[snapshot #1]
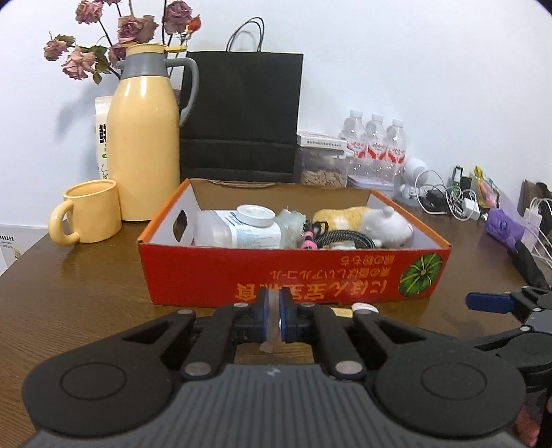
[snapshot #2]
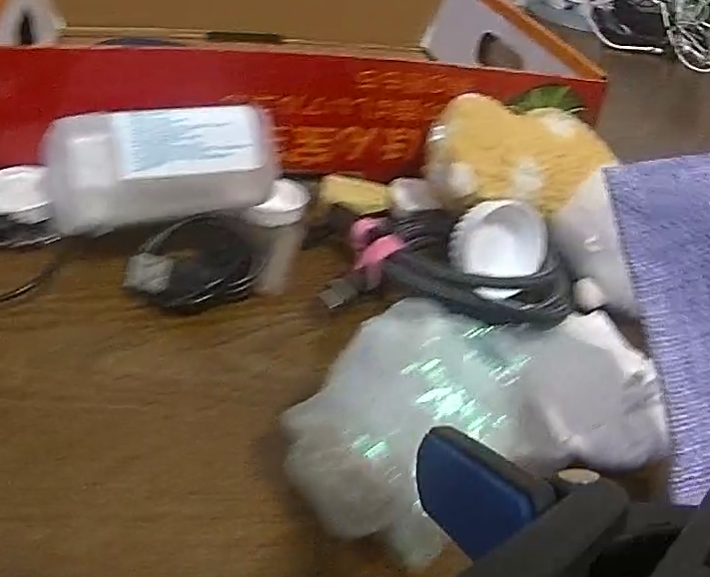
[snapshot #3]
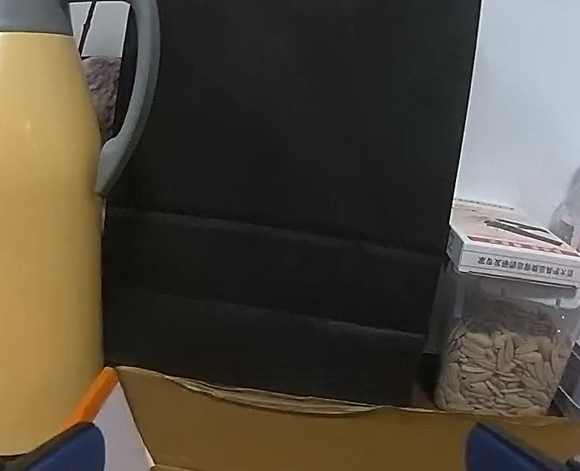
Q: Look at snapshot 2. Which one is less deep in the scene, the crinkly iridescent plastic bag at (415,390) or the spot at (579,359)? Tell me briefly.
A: Closer: the crinkly iridescent plastic bag at (415,390)
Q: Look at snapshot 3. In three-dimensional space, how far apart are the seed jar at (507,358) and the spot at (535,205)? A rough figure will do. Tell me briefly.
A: approx 7 inches
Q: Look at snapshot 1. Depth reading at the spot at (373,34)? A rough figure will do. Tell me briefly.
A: Looks like 20 inches.
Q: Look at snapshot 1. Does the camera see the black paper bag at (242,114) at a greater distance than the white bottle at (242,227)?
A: yes
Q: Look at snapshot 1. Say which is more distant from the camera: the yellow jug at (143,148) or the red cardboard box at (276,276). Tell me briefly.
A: The more distant is the yellow jug.
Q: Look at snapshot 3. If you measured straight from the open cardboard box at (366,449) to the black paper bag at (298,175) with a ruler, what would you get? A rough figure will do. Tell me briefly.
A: Around 8 inches.
